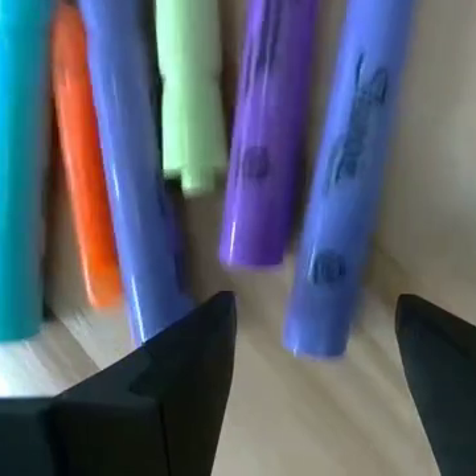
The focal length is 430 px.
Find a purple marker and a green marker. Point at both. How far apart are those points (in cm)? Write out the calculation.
Purple marker: at (280, 21), depth ≈ 10.7 cm
Green marker: at (205, 127), depth ≈ 11.4 cm
Offset across the image ≈ 3.2 cm
Depth offset = 11.4 − 10.7 = 0.7 cm
Total distance = √(offset across the image² + depth offset²) = √(3.2² + 0.7²) = 3.3 cm
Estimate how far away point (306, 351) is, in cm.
11.6
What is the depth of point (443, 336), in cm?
8.3
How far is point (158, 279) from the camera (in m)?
0.122
